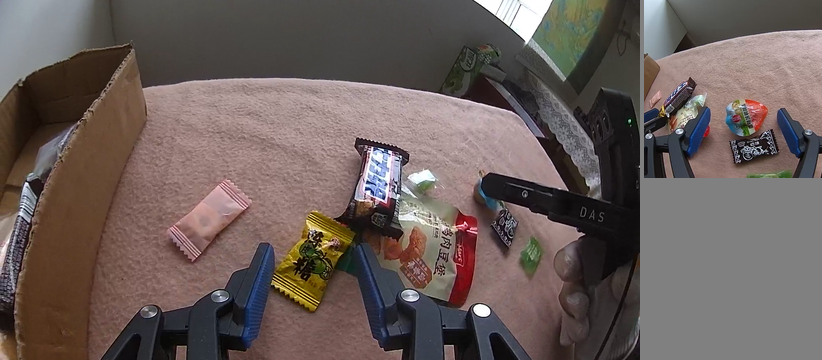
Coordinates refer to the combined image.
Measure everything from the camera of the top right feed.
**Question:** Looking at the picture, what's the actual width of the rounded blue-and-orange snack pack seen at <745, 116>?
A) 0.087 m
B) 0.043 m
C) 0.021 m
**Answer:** B

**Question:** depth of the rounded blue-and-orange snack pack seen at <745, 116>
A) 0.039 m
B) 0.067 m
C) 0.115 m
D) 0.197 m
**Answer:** C

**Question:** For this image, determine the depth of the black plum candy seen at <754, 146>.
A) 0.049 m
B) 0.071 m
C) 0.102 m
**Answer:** C

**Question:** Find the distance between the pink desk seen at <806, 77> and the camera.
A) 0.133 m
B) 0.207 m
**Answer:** A

